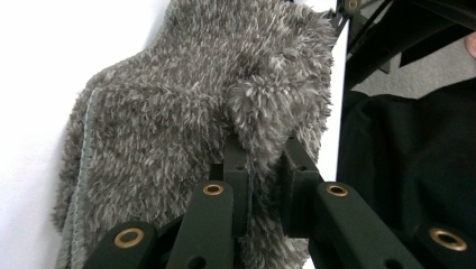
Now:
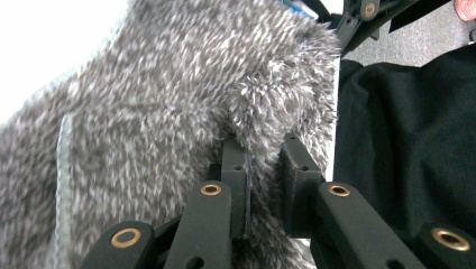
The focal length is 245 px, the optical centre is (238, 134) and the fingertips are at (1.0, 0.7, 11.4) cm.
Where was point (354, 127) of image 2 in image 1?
[357, 148]
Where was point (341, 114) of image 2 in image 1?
[347, 137]
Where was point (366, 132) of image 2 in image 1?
[368, 153]
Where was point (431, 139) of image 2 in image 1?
[424, 160]
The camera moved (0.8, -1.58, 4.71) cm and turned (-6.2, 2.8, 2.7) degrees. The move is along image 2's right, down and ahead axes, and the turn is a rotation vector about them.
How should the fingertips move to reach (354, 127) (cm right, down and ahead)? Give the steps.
Match in image 1: (357, 148)
Lens distortion: small, but the parallax is too slight for a reliable depth
Estimated depth ≈ 27.6 cm
Right of the camera = (x - centre x) × depth / focal length = (354 - 238) × 27.6 / 245 = 13.1 cm
Down from the camera = (y - centre y) × depth / focal length = (127 - 134) × 27.6 / 245 = -0.8 cm
From the fingertips = (right, down, depth) - fingertips = (13.1, -0.8, 27.6) - (1.0, 0.7, 11.4) = (12.1, -1.5, 16.2) cm
If I closed now, would that point be between the fingertips? no
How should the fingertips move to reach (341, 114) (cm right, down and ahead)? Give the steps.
Match in image 1: (347, 137)
Lens distortion: small
With the camera's turn undone = (347, 137) rotated by (6.2, -2.8, -2.7) degrees = (333, 106)
Disparity in x = 333 - 341 = -8 px, too small to triangulate
Estimated depth ≈ 28.2 cm
Right of the camera = (x - centre x) × depth / focal length = (341 - 238) × 28.2 / 245 = 11.9 cm
Down from the camera = (y - centre y) × depth / focal length = (114 - 134) × 28.2 / 245 = -2.3 cm
From the fingertips = (right, down, depth) - fingertips = (11.9, -2.3, 28.2) - (1.0, 0.7, 11.4) = (10.9, -3.0, 16.8) cm
If I closed now, would that point be between the fingertips? no
